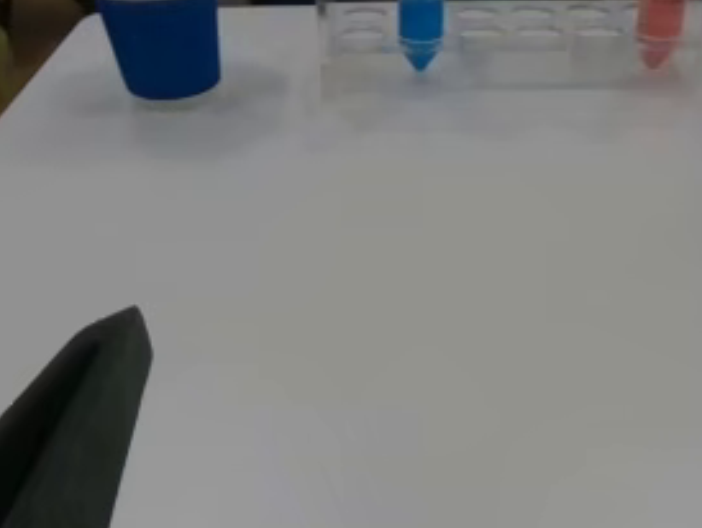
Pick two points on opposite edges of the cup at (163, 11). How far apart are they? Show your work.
Real span ≈ 6.5 cm
Endpoints: (101, 16), (216, 8)
Apparent span = √((216 - 101)² + (16 - 8)²) = 115 px
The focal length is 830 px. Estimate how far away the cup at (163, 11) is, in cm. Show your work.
Distance = focal length × real span / apparent span = 830 × 6.5 / 115 = 46.9 cm
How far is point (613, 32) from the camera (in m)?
0.539
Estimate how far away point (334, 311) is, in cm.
35.4
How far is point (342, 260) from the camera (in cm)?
38.2
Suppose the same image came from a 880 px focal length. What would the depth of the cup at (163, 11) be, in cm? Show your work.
Distance = focal length × real span / apparent span = 880 × 6.5 / 115 = 49.7 cm
